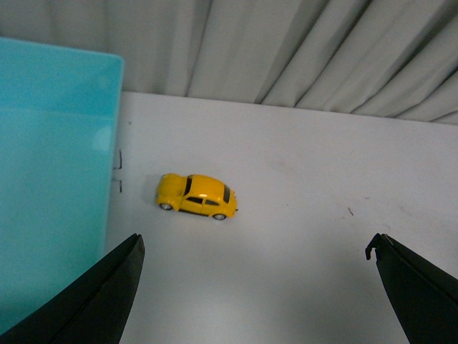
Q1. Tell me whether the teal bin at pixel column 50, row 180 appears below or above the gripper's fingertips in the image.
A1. Above

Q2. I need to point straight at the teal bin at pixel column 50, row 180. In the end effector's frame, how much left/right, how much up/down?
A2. Left 0.222 m; down 0.105 m

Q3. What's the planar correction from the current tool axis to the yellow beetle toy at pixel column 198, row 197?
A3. Left 0.045 m; down 0.125 m

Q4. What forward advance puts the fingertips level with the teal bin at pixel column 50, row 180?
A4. 0.215 m

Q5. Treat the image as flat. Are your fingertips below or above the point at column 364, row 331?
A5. Above

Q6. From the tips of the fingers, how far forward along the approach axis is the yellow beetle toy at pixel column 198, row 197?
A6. 0.208 m

